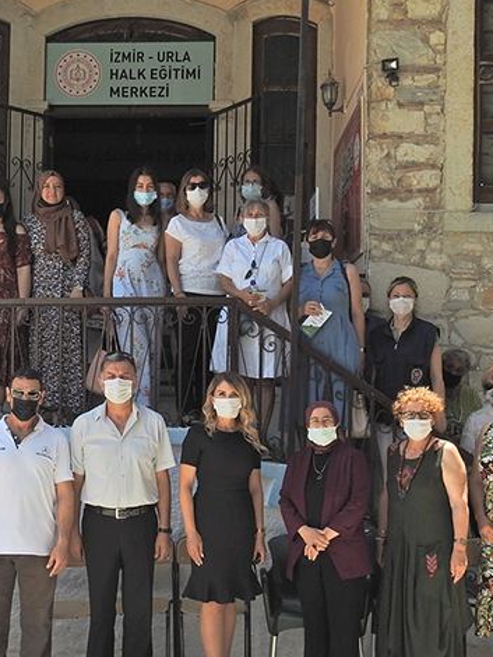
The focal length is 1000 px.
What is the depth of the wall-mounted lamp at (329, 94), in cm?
800.0
